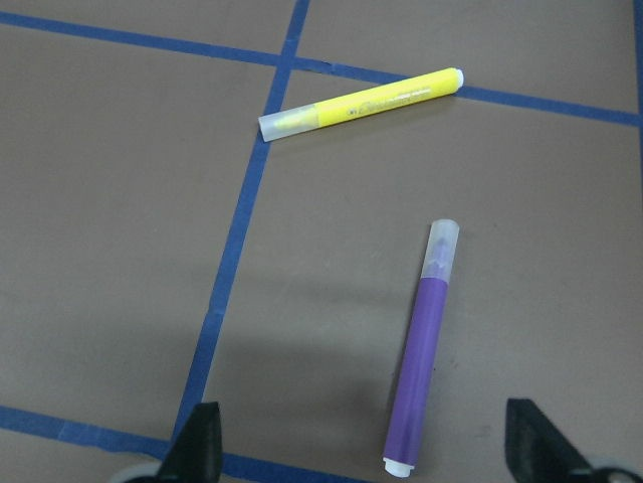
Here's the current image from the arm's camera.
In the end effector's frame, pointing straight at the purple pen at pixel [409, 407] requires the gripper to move down.
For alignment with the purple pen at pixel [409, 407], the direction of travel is right.
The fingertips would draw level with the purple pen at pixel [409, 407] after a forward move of 0.07 meters.
